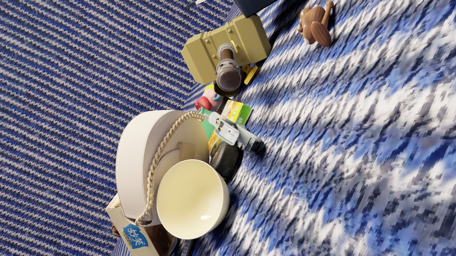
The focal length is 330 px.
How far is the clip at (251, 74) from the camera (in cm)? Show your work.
Edges: (248, 63), (248, 85)
Physical size ≈ 5.0 cm
Apparent size = 85 − 63 = 22 px
Depth = focal length × physical size / apparent size = 330 × 5.0 / 22 = 75.0 cm
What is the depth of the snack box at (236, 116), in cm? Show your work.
Edges: (240, 102), (210, 155)
Physical size ≈ 13.2 cm
Apparent size = √((240 − 210)² + (155 − 102)²) = 61 px
Depth = focal length × physical size / apparent size = 330 × 13.2 / 61 = 71.4 cm
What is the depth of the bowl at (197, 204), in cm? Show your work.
Edges: (191, 159), (191, 239)
Physical size ≈ 12.8 cm
Apparent size = 239 − 159 = 80 px
Depth = focal length × physical size / apparent size = 330 × 12.8 / 80 = 52.8 cm
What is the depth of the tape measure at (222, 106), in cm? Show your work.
Edges: (227, 97), (216, 112)
Physical size ≈ 4.8 cm
Apparent size = √((227 − 216)² + (112 − 97)²) = 19 px
Depth = focal length × physical size / apparent size = 330 × 4.8 / 19 = 83.4 cm
